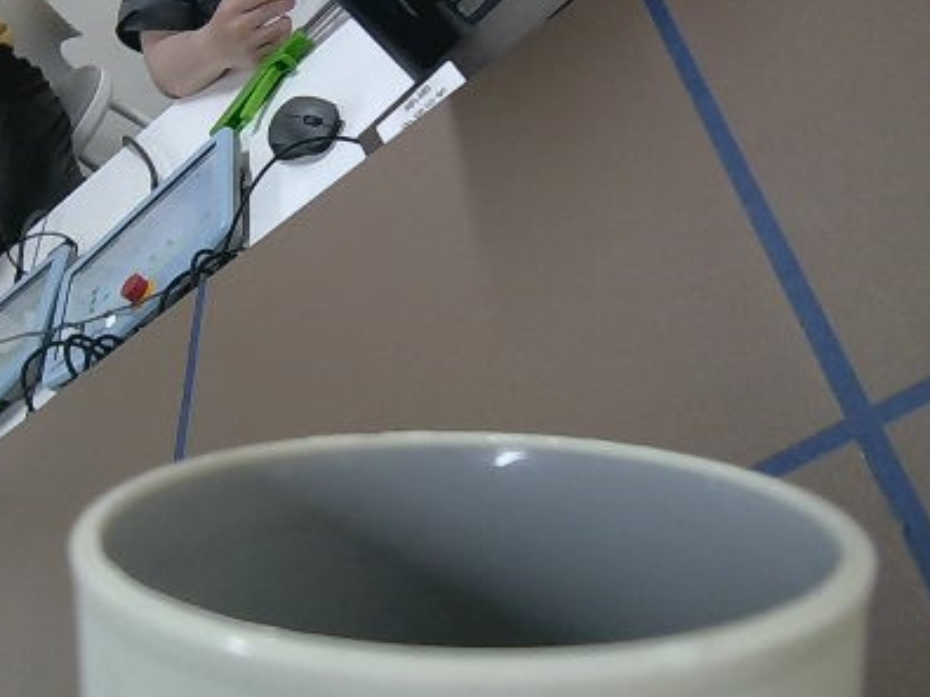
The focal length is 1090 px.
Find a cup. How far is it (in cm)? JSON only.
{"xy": [380, 651], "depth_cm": 8.4}
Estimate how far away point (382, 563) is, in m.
0.150
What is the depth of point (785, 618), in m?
0.091
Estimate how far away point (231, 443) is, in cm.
69.1
